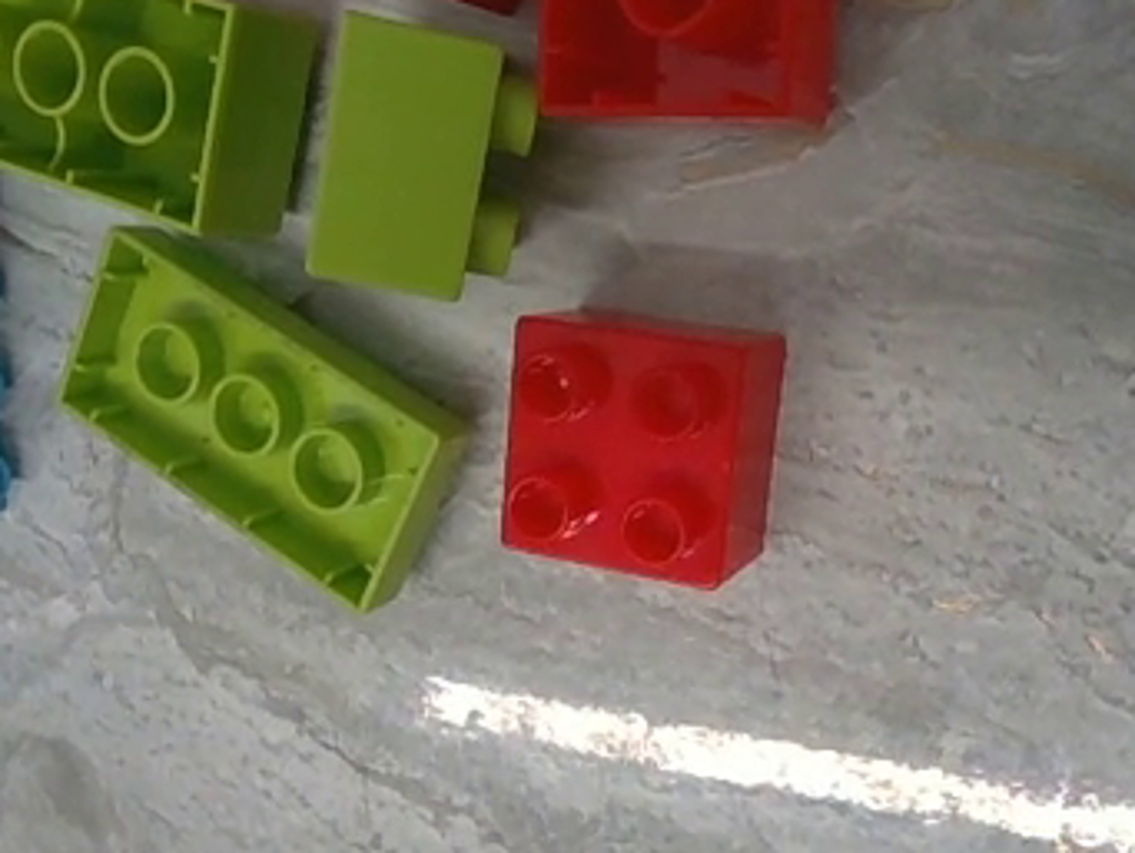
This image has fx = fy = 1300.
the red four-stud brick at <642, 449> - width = 3.5 centimeters
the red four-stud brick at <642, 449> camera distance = 16.7 centimeters
